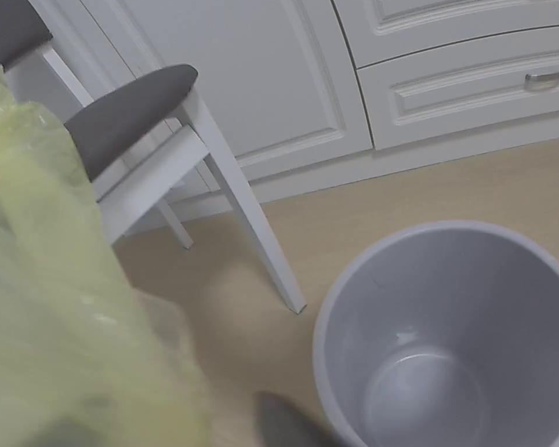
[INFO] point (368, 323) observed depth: 13.1 in
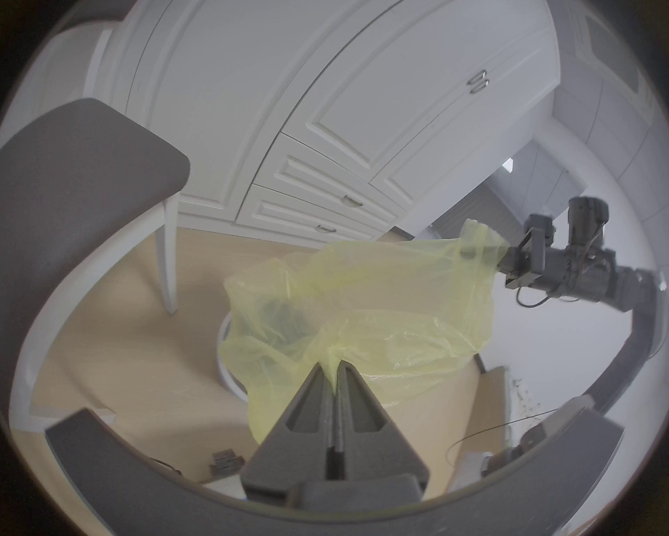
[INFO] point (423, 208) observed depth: 79.0 in
